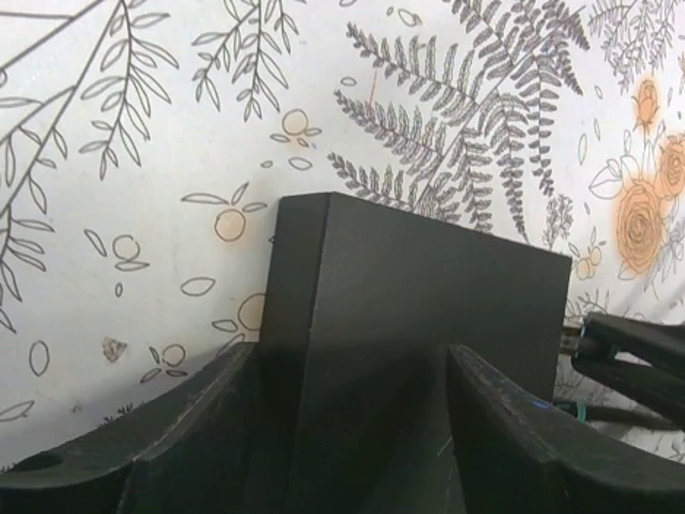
1. distance camera the surface at (399,232)
Report lengths in mm.
149 mm
2. Quick check: how far is the surface at (303,54) from the surface at (558,503), in mm?
132 mm
3. Tell me the distance from the viewpoint to the surface at (603,102). Report lengths in mm.
241 mm
4. Check if the surface at (303,54) is closer to camera than the surface at (94,247). (yes/no)
no
5. What's the spatial distance between the surface at (94,18) and the surface at (94,247), in mm?
50 mm
6. Which is at a greater distance from the camera, the surface at (558,503) or the surface at (171,278)?
the surface at (171,278)
7. what depth is the surface at (94,18) at
Report lengths in mm.
129 mm
